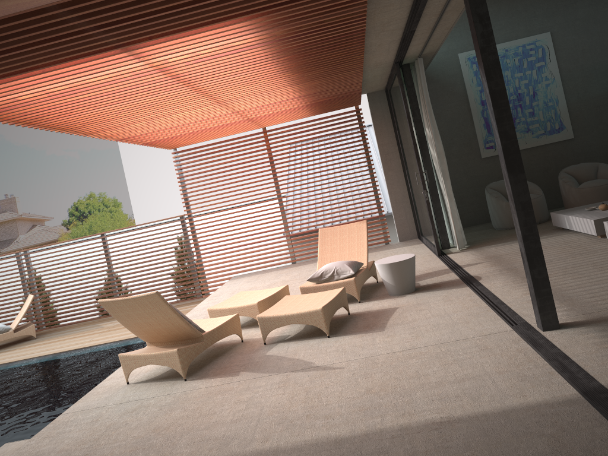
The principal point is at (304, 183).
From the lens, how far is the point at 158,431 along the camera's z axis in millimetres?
3569

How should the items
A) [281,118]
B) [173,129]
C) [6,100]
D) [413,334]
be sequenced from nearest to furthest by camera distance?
[413,334] → [6,100] → [173,129] → [281,118]

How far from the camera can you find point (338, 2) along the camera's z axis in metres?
4.12

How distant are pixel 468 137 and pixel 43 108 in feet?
24.5

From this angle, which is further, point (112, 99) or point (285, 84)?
point (285, 84)

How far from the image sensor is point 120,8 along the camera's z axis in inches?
133

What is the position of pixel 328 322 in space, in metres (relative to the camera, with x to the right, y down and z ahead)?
(0.23, 1.30, 4.91)

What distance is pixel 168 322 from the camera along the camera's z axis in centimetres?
468

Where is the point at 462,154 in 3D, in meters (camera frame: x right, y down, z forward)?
(3.04, -0.56, 10.08)

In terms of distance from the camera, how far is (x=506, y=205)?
8646 mm

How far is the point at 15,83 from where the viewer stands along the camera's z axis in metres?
4.39

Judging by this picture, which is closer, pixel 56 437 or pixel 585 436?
pixel 585 436

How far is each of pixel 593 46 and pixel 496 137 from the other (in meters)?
7.50

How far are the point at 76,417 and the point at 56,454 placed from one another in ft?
2.25

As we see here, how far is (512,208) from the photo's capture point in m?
3.88

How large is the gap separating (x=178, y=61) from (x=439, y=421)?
12.0 ft

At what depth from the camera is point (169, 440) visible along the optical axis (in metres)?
3.39

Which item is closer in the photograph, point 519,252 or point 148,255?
point 519,252

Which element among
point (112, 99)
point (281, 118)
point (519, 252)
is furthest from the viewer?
point (281, 118)

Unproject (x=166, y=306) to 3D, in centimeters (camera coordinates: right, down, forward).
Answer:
(-118, 105, 452)

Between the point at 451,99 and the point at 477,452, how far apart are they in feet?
27.5

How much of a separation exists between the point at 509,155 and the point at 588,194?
5551mm

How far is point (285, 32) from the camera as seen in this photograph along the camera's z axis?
4.61 metres
